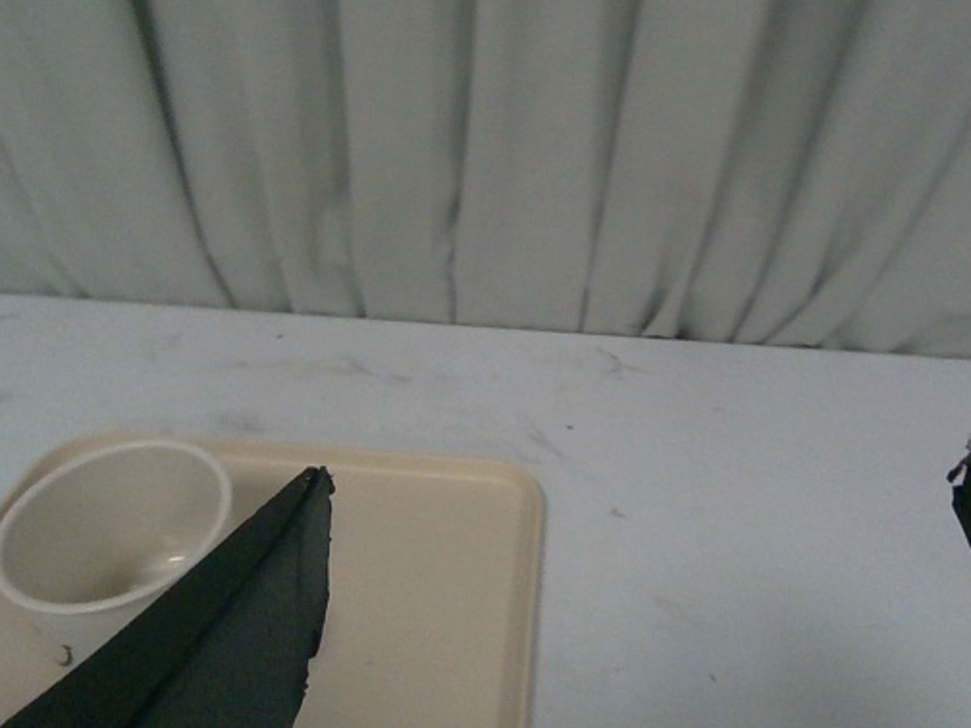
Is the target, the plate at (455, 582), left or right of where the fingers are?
left
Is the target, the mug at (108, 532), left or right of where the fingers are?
left
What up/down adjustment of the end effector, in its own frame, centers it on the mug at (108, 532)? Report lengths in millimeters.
227 down
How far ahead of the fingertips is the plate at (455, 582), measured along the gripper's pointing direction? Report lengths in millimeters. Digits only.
208
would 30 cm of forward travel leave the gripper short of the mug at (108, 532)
No
